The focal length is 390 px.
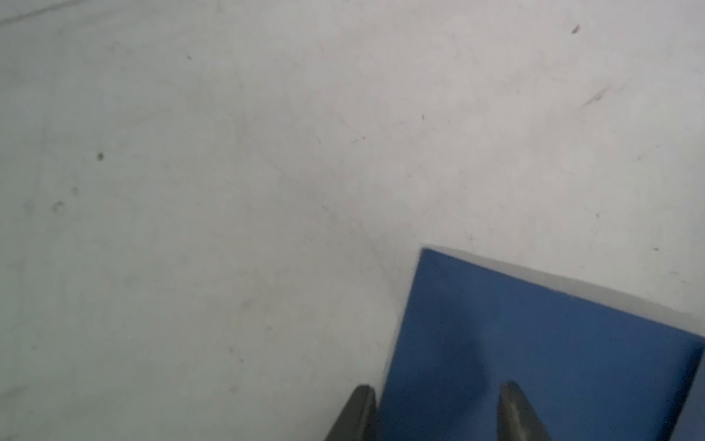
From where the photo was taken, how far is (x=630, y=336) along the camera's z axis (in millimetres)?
110

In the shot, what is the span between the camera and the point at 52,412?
0.092m

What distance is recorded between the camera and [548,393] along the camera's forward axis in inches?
4.19

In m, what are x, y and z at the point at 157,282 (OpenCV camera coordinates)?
(-0.040, 0.012, 0.094)

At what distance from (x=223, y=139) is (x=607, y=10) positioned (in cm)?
11.9

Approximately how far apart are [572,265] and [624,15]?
3.06 inches

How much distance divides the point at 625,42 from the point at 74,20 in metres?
0.147

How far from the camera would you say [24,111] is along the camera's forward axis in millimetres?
90

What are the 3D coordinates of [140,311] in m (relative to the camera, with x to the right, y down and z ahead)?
(-0.043, 0.017, 0.094)

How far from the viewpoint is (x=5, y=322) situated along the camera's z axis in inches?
3.57

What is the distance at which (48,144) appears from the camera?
0.297 feet

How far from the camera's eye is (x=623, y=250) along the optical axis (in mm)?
109

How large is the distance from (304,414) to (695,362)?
0.120 metres

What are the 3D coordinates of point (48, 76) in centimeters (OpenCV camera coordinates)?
(-6.1, -2.8, 9.0)

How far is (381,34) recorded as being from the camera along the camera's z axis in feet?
0.324

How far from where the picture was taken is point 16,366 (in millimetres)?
91

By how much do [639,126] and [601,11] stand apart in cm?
3.6

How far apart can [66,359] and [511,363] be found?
0.330ft
